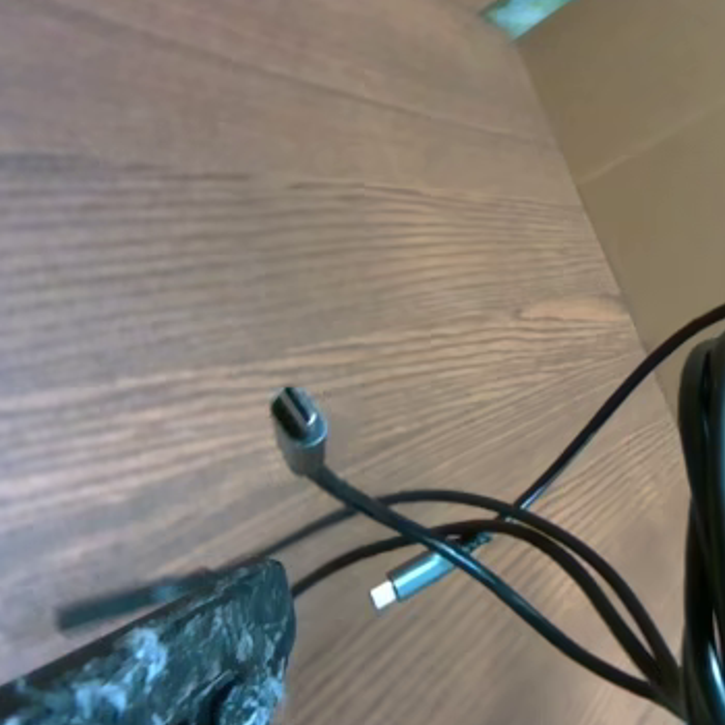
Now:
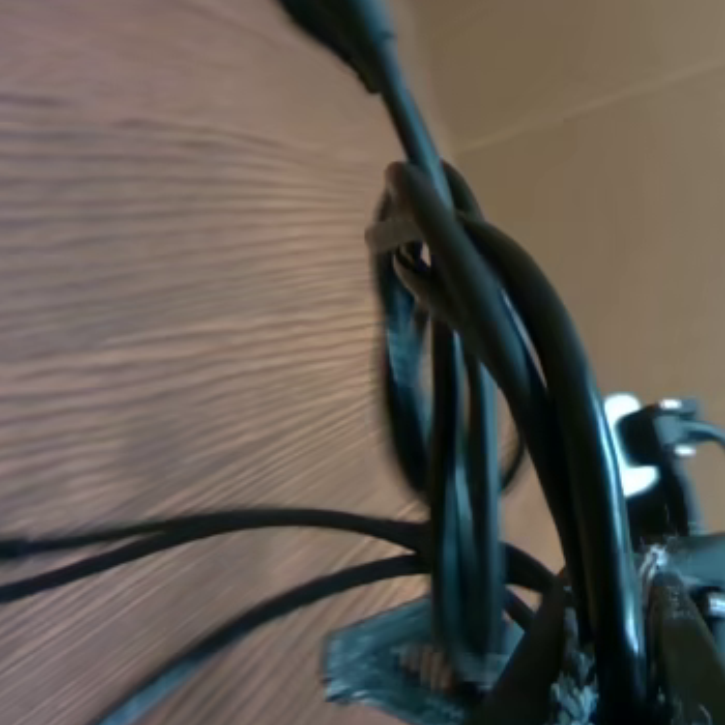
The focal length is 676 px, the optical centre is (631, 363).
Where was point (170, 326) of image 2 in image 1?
[334, 339]
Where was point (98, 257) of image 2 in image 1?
[278, 288]
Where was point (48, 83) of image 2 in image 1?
[240, 164]
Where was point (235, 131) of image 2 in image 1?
[378, 185]
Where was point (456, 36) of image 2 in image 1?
[567, 82]
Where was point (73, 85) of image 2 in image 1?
[256, 163]
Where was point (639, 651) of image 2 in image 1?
on the gripper
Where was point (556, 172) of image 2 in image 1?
[668, 188]
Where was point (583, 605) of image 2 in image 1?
on the gripper
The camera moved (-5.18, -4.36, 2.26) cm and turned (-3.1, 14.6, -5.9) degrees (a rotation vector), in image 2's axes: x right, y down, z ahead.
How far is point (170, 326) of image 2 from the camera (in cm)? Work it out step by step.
Match in image 1: (334, 339)
Lens distortion: small
Without the rotation = (334, 339) rotated by (3.1, -14.6, 5.9) degrees = (102, 249)
Shift in y = 249 - 326 = -77 px
Pixels from centre = 249 - 363 = -114 px
Depth = (focal length · move down - pixels from centre · move ahead) / shift = (676 · (-4.36) - (-114) · 2.26) / (-77) = (-2947.36 - (-257.64)) / (-77) = -2689.72 / (-77) = 34.9 cm
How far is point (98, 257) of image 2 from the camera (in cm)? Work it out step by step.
Match in image 1: (278, 288)
Lens distortion: too large to triangulate
Depth ≈ 32.3 cm
